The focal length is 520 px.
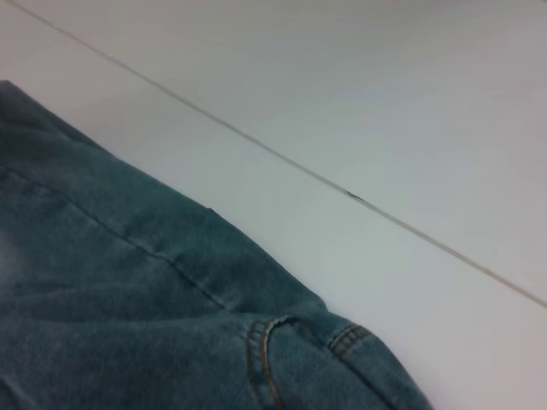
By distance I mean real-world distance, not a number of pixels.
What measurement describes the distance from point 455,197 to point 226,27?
357 mm

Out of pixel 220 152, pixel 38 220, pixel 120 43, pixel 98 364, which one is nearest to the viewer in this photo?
pixel 98 364

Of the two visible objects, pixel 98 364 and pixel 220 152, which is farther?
pixel 220 152

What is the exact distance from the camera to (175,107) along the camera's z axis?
495 millimetres

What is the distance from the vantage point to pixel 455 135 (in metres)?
0.497

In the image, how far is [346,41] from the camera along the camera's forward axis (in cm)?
62.7

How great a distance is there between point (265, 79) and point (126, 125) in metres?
0.160

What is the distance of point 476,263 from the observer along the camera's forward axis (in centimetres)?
37.7

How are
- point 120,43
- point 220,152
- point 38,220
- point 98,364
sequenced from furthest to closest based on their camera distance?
1. point 120,43
2. point 220,152
3. point 38,220
4. point 98,364

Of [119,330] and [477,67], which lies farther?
[477,67]

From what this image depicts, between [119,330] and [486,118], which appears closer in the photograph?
[119,330]

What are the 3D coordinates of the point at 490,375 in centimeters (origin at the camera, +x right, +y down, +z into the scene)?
(12.5, 10.1, 31.0)

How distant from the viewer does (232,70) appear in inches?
21.83

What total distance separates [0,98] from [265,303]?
0.335 metres

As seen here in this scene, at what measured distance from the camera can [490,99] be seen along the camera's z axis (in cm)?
55.2

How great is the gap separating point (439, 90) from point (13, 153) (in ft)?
1.366

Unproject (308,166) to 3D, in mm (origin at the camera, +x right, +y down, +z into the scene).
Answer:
(26, -34, 443)

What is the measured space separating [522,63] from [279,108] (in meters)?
0.319

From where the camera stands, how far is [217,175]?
0.425m

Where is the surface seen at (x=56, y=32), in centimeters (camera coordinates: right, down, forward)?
(-24.9, -19.4, 58.6)

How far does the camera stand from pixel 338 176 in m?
0.437

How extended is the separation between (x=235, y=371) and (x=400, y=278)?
0.158 m

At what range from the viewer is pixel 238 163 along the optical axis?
43.9 centimetres
